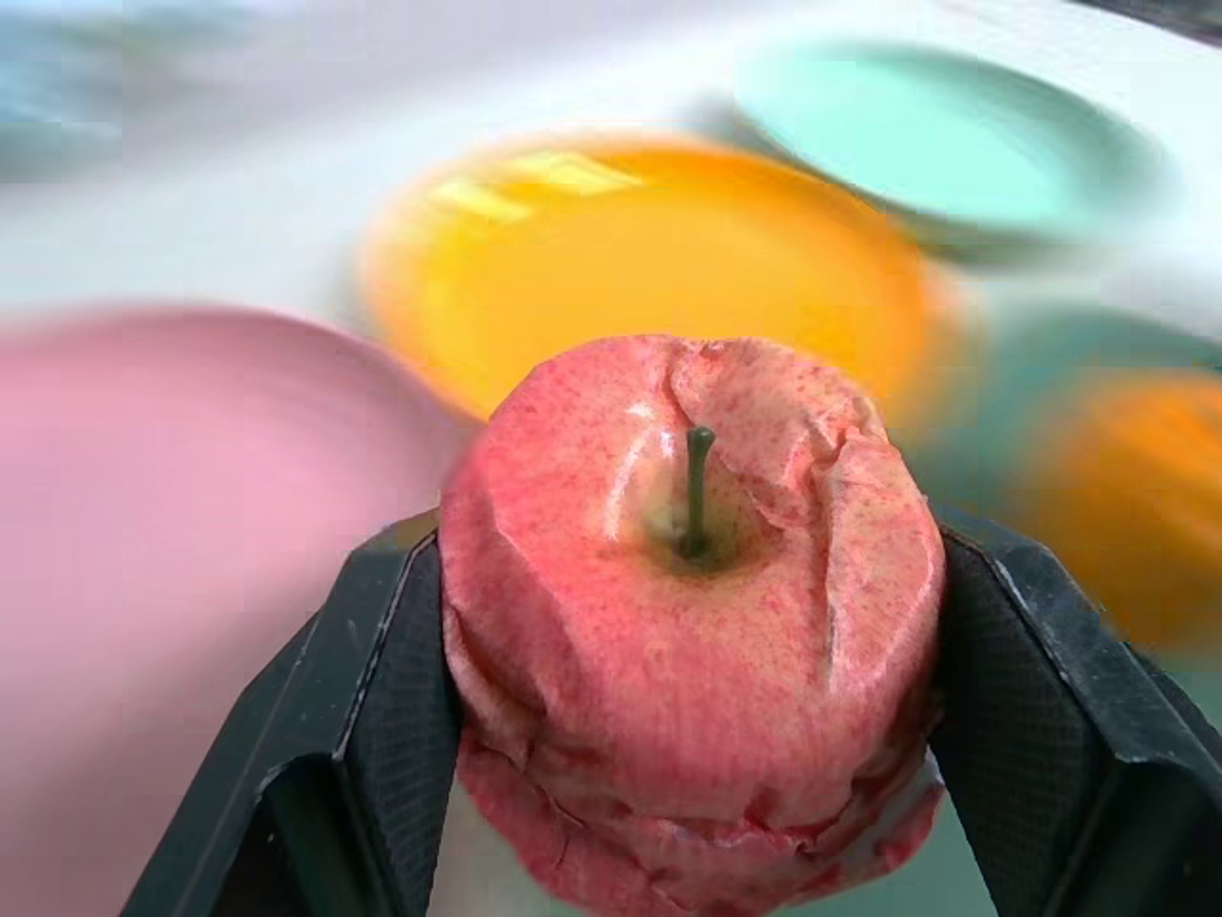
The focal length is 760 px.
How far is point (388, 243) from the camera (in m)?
0.297
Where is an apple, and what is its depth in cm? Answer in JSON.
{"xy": [690, 625], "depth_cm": 7.0}
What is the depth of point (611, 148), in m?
0.336
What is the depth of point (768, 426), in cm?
8.7
